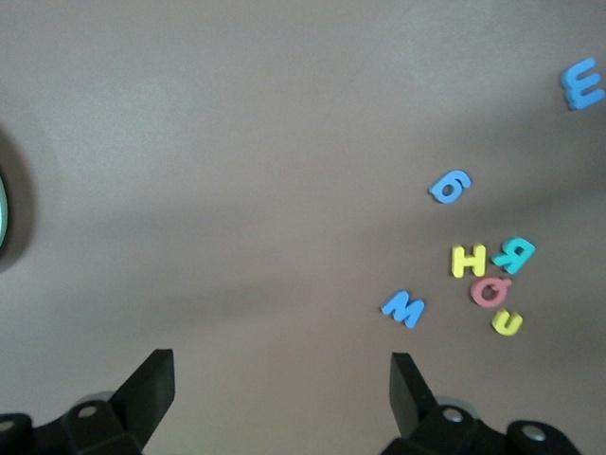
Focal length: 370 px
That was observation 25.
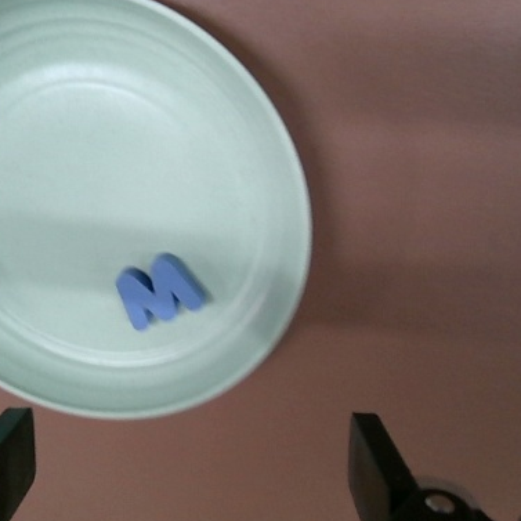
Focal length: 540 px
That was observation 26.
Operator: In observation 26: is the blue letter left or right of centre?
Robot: left
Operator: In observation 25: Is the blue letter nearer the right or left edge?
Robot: right
